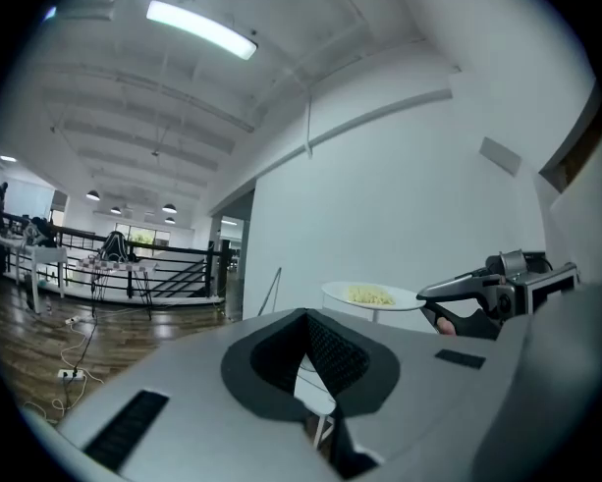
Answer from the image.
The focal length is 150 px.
farther target (the surface at (212,231), the surface at (317,140)) = the surface at (212,231)
more distant of the surface at (338,155) / the surface at (246,162) = the surface at (246,162)
measured distance the surface at (338,155) to the surface at (317,140) = 32 cm
